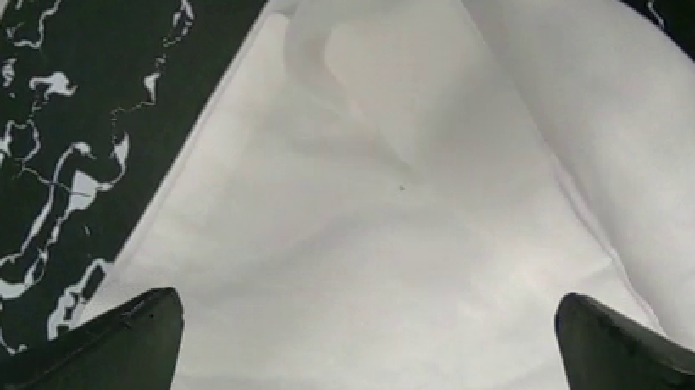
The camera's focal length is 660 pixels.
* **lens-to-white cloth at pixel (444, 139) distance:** 25.2 cm
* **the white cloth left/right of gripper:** right
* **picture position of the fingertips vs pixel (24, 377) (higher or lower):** higher
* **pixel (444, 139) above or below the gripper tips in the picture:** above
